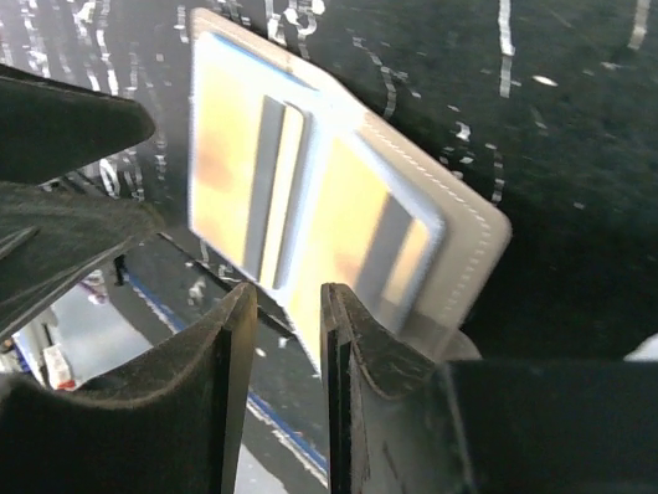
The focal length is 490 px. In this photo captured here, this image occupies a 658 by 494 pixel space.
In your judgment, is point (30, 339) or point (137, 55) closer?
point (137, 55)

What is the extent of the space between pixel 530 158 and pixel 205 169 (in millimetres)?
138

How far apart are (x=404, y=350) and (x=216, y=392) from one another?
3.5cm

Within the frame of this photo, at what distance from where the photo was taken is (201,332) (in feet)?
0.32

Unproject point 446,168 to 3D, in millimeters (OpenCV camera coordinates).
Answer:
(34, -23, 144)

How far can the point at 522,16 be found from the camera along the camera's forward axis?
11.4 cm

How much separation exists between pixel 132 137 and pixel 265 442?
0.672 ft

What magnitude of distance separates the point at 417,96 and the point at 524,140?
0.113 ft

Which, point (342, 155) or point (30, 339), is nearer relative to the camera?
point (342, 155)

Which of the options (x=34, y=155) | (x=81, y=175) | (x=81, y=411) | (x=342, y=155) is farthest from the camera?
(x=81, y=175)

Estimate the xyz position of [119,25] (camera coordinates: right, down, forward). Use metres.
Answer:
(-0.117, -0.124, 0.265)

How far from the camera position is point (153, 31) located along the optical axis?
0.787 ft

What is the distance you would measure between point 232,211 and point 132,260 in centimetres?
21.3

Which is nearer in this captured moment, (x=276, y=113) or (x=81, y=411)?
(x=81, y=411)

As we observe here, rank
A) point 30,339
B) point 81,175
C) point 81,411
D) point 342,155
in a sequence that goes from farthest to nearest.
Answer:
point 30,339
point 81,175
point 342,155
point 81,411

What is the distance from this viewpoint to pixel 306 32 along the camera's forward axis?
0.17m

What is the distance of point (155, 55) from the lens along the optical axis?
24.5 cm

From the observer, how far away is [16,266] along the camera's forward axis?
0.14 m

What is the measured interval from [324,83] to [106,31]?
0.627 feet

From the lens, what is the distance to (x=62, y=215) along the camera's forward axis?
13.7 centimetres

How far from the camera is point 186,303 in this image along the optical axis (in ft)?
1.09

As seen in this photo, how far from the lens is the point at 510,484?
0.097 ft

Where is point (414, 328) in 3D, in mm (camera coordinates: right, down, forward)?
(26, 25, 153)
